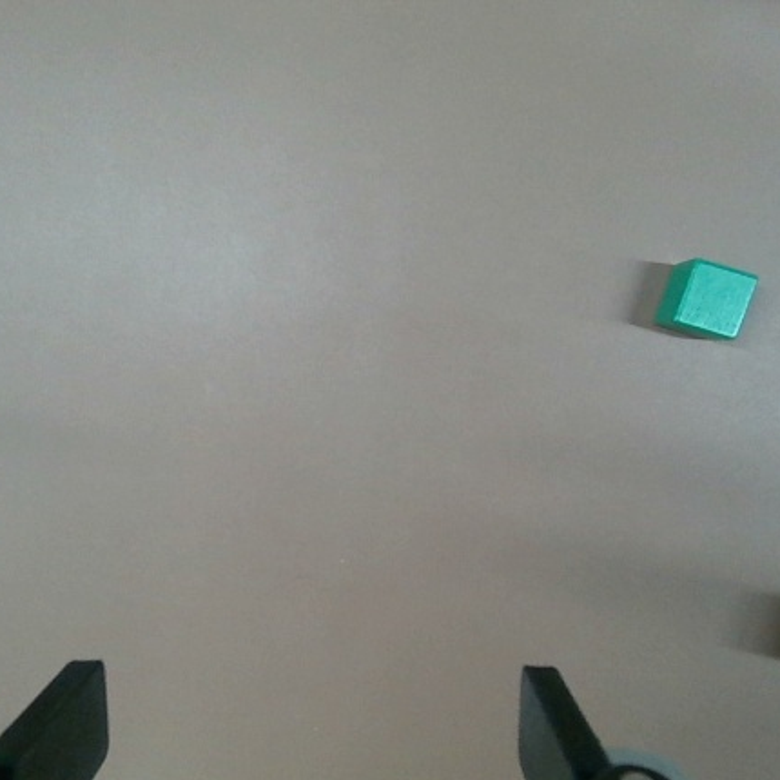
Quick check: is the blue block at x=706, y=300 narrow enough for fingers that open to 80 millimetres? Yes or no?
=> yes
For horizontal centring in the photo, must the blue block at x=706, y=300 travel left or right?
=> left
